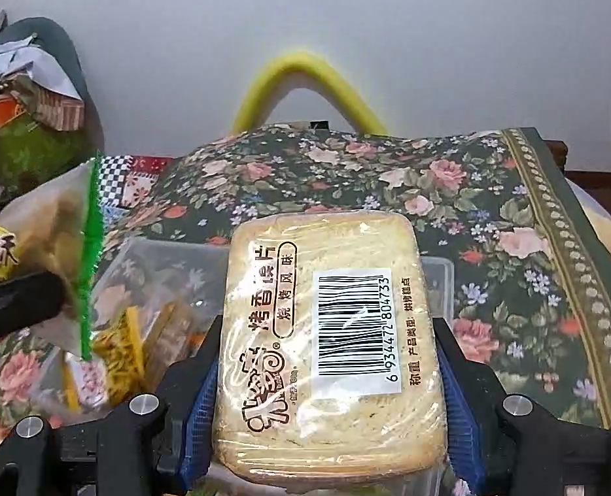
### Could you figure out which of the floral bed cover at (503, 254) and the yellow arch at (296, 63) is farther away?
The yellow arch

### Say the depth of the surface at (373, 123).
1.37 metres

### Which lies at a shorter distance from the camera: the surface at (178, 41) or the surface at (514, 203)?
The surface at (514, 203)

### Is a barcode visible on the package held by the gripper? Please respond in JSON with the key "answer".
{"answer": "yes"}

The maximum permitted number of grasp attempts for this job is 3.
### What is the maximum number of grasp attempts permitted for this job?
3 attempts

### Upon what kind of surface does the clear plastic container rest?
The container rests on a fabric with a floral pattern.

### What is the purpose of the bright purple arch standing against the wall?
The arch is yellow, not purple; its purpose is unclear.

